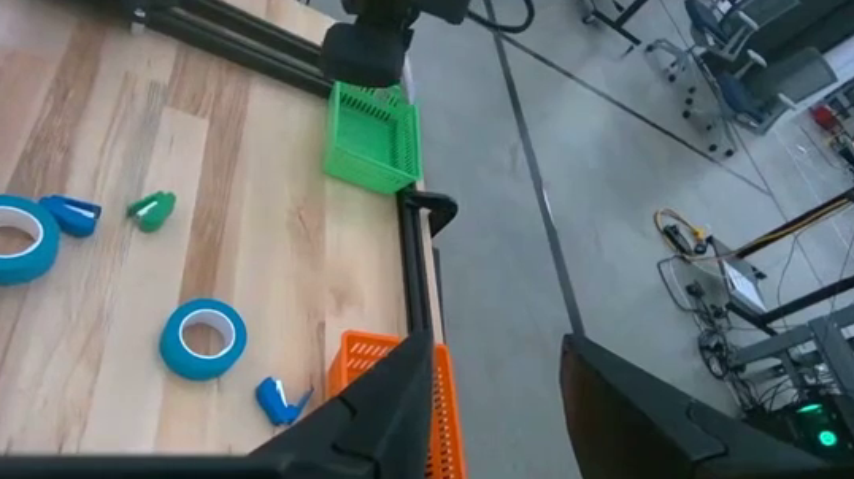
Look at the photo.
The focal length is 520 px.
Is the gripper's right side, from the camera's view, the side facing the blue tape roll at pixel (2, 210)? No
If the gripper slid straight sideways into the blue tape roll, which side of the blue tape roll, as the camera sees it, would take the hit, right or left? Right
